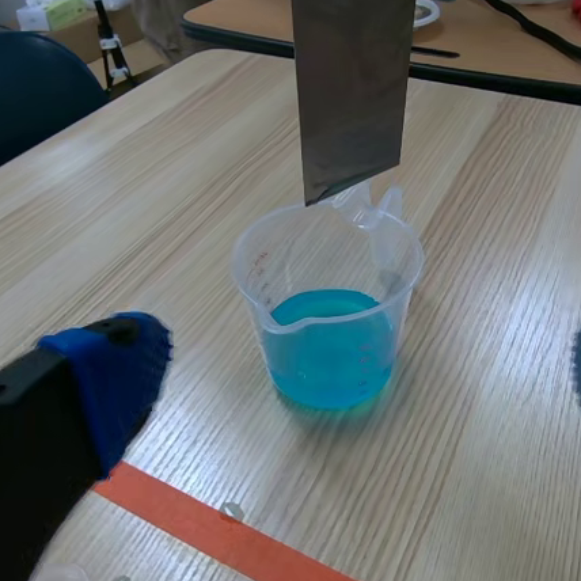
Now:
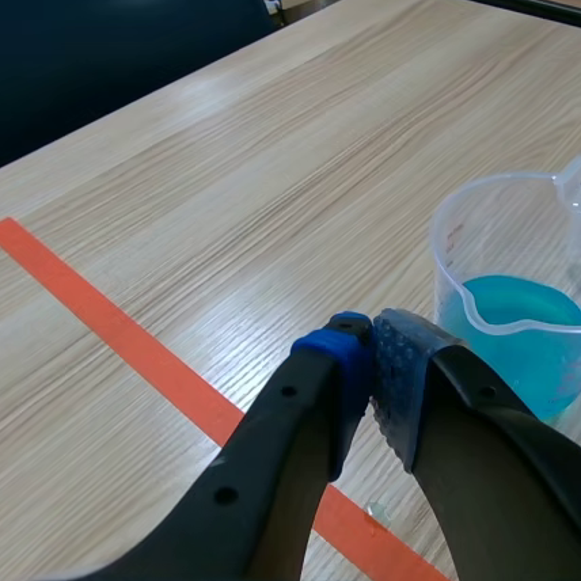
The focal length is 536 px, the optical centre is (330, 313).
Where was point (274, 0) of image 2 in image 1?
[122, 68]
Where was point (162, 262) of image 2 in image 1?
[13, 330]
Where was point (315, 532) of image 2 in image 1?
[178, 540]
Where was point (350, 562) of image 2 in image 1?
[211, 557]
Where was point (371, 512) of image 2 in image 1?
[227, 511]
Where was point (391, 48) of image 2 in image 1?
[219, 106]
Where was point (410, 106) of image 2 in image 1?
[239, 156]
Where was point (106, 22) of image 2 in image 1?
out of view
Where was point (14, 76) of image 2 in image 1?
out of view
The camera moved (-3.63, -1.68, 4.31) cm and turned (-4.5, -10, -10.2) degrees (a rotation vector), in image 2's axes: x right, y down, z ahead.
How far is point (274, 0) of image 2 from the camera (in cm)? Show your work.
In image 1: (122, 68)
Lens distortion: small
With the camera's turn undone = (122, 68) rotated by (4.5, 10, 10.2) degrees = (266, 2)
Shift in x = 266 - 274 = -8 px, too small to triangulate
Depth ≈ 187.4 cm
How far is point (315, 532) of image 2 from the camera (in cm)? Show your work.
In image 1: (178, 540)
Lens distortion: small
With the camera's turn undone = (178, 540) rotated by (4.5, 10, 10.2) degrees = (246, 464)
Shift in x = 246 - 315 = -69 px
Pixels from centre = 246 - 330 = -84 px
Depth = (focal length × move right - pixels from centre × move ahead) / shift = (536 × (-3.63) - (-84) × 4.31) / (-69) = (-1945.68 - (-362.04)) / (-69) = -1583.64 / (-69) = 23.0 cm
